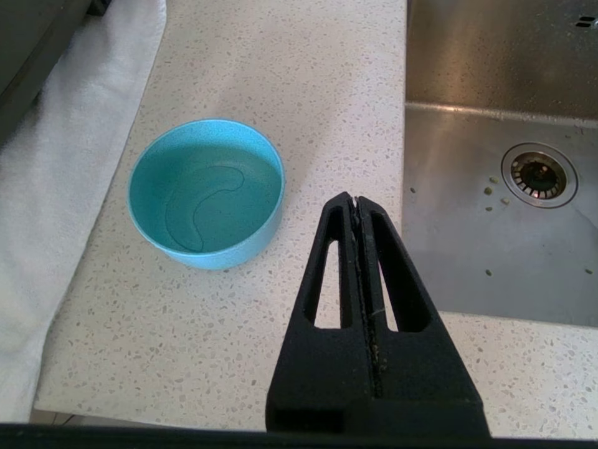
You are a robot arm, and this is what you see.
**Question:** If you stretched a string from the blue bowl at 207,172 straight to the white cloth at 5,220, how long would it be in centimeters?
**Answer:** Roughly 17.0 cm.

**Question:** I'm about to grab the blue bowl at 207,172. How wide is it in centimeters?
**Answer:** 11.4 cm or so.

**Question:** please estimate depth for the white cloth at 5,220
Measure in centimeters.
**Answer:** Around 32.9 cm.

